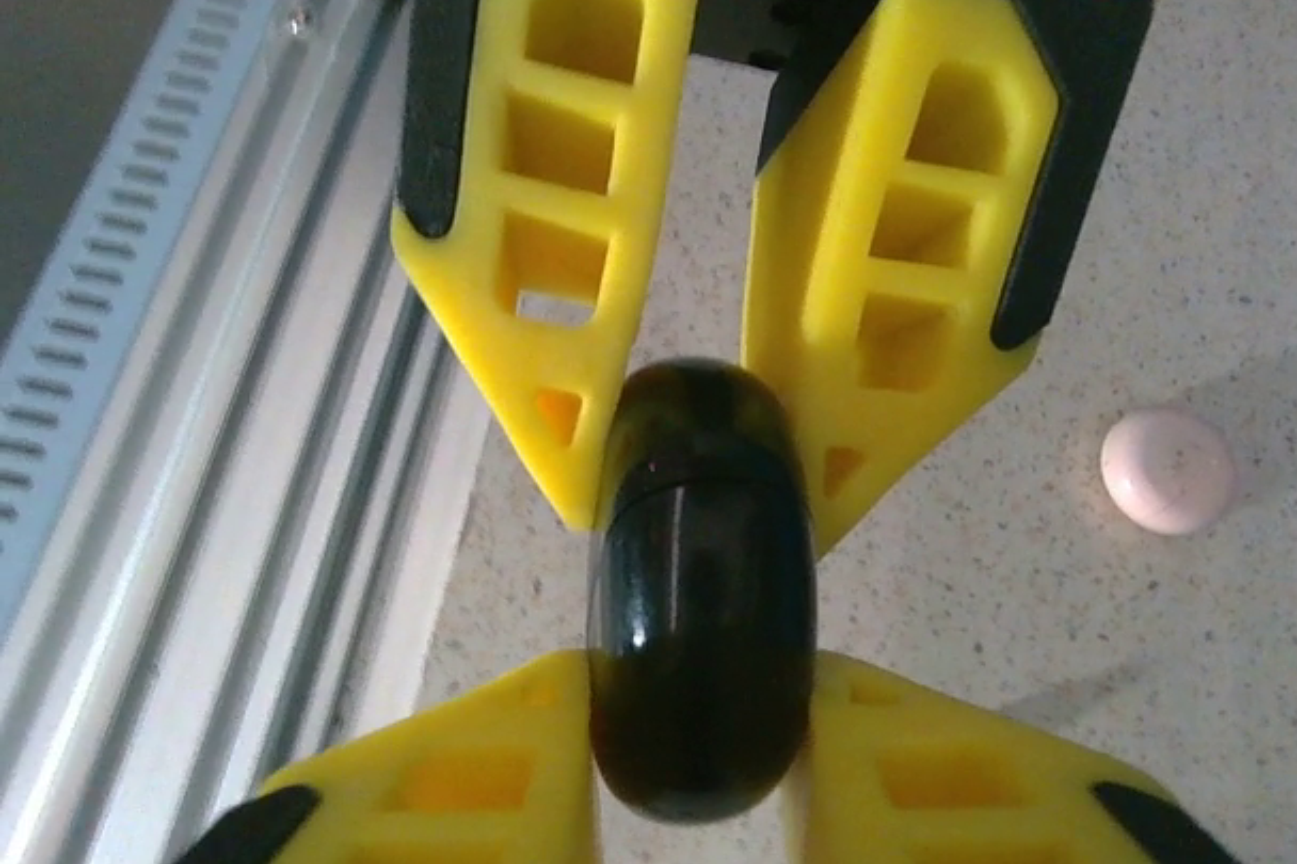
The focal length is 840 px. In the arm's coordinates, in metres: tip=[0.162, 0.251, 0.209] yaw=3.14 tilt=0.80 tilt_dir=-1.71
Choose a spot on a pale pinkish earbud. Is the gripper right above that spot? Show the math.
Pale pinkish earbud: pixel (1167, 472)
Going straight down, the gripper lands at: (698, 696)
Error right in the picture ≈ 0.198 m
Error up in the picture ≈ 0.069 m
Picture right, in the arm's axes = (cos(yaw), sin(yaw)) = (cos(3.14), sin(3.14)) = (-1.000, 0.002)
Picture up, in the arm's axes = (-sin(yaw), cos(yaw)) = (-0.002, -1.000)
Move = error right × picture right + error up × picture up = 0.198 × (-1.000, 0.002) + 0.069 × (-0.002, -1.000) = (-0.198, -0.069) m
Target = tip + move = (0.162, 0.251) + (-0.198, -0.069) = (-0.036, 0.182) m
Distance to move = √((-0.198)² + (-0.069)²) = 0.210 m
Lined up (within 0.02 m)? 0.210 ≥ 0.02, so no
